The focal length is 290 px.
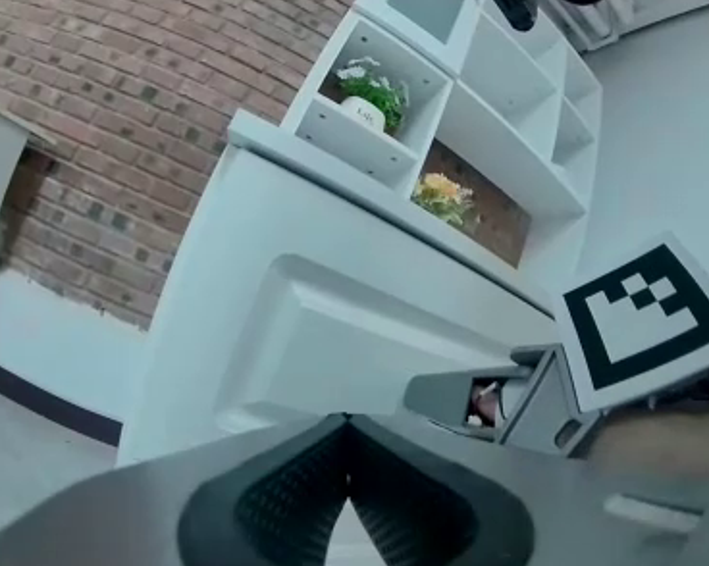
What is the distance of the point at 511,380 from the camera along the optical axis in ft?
0.475

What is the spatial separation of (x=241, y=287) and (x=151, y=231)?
71.0 centimetres

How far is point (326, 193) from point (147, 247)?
734 millimetres

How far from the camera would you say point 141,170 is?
2.110 ft

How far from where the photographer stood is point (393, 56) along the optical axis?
58.6cm

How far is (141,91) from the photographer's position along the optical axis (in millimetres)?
603

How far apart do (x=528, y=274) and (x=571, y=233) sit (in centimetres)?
21.7

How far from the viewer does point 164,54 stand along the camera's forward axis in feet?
1.989

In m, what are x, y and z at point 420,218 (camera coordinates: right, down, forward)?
(0.048, -0.046, 0.202)

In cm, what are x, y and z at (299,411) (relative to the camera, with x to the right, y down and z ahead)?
(-3.8, 8.9, 19.1)

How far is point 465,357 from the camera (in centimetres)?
24.2

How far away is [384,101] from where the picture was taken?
601mm

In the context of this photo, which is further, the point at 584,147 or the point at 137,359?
the point at 584,147

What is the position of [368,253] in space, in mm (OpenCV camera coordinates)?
(10, -20, 194)

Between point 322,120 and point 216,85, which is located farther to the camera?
point 216,85

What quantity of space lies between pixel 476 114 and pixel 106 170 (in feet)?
3.344

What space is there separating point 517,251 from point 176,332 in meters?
1.345

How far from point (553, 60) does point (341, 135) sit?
97.4cm

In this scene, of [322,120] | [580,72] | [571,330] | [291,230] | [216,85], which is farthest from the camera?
[580,72]

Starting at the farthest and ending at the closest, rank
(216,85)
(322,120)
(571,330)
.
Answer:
(216,85) > (322,120) > (571,330)

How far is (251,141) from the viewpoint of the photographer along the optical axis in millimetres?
155

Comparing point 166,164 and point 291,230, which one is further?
point 166,164

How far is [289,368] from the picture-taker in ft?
0.613
